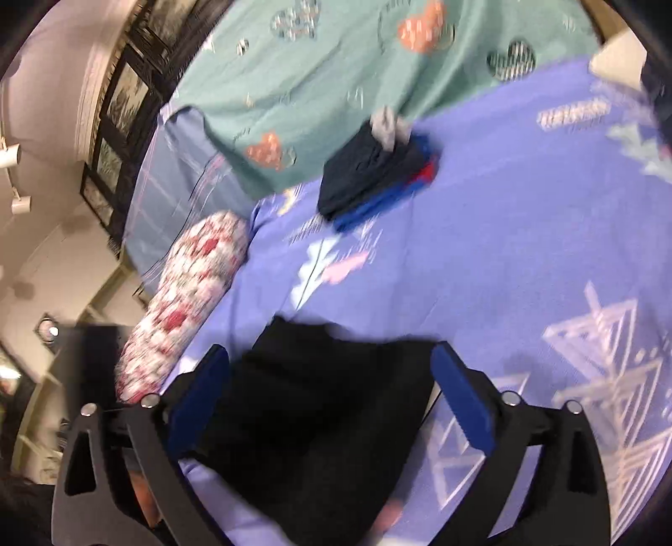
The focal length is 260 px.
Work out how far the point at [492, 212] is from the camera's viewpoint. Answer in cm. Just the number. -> 25.8
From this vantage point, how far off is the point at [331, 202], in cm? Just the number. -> 44.7
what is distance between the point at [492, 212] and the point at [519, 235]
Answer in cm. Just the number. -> 5.8
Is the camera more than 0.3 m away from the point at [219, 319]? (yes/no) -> yes
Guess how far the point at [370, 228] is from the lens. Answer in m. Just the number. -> 0.430
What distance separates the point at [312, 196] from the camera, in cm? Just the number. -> 69.3
